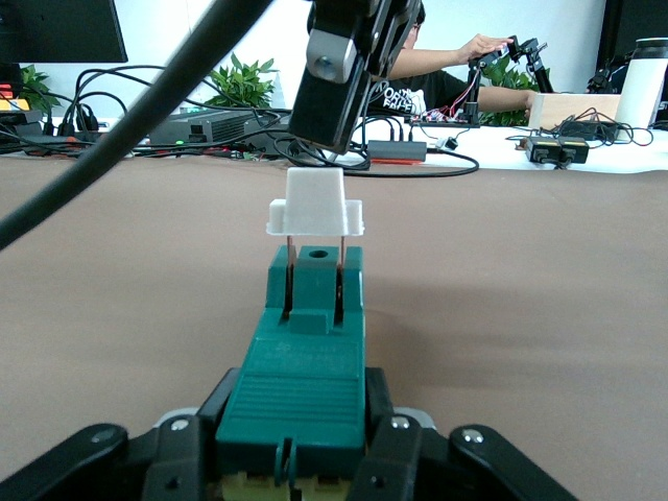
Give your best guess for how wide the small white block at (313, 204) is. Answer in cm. Approx. 3.8 cm
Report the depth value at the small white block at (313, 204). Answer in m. Approx. 0.170 m
